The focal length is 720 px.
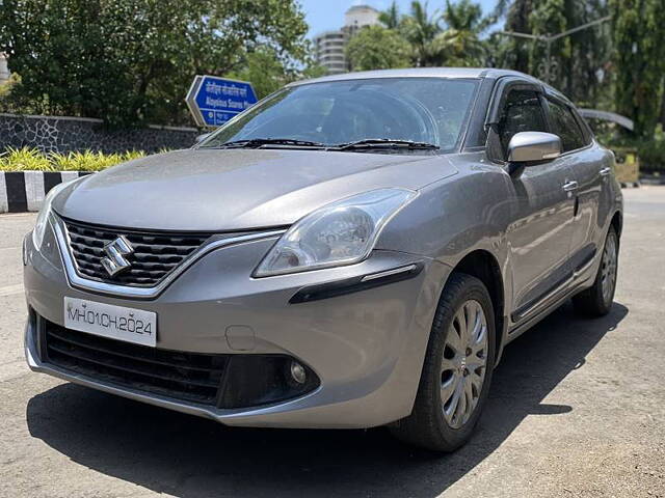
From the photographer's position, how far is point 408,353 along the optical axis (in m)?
2.49

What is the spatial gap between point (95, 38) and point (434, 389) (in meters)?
15.5

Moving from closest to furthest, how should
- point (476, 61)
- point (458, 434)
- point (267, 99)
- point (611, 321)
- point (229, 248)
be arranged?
1. point (229, 248)
2. point (458, 434)
3. point (267, 99)
4. point (611, 321)
5. point (476, 61)

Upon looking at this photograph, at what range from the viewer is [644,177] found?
102 ft

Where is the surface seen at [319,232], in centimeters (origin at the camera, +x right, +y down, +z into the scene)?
(-4, -5, 244)

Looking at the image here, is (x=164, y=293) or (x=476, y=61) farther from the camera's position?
(x=476, y=61)

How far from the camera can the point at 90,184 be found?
3051 millimetres

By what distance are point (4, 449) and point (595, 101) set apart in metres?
45.7

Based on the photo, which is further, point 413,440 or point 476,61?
point 476,61

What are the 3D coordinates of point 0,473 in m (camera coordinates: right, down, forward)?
(-1.20, 0.82, 2.60)

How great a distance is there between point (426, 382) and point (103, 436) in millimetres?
1355

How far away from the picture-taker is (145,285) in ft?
8.08

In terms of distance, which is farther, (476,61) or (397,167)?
(476,61)

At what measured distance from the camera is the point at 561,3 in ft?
123

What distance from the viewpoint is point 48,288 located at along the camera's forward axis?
2.72m

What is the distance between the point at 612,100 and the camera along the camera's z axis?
38844mm

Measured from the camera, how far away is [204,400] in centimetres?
247

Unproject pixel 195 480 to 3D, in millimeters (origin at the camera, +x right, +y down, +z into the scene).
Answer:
(-495, 842, 2598)

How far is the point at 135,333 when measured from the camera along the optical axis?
97.1 inches

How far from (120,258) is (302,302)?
26.9 inches

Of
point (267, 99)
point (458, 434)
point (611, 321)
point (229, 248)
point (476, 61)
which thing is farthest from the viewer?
point (476, 61)

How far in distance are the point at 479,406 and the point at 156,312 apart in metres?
1.45

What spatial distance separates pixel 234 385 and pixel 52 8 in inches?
613
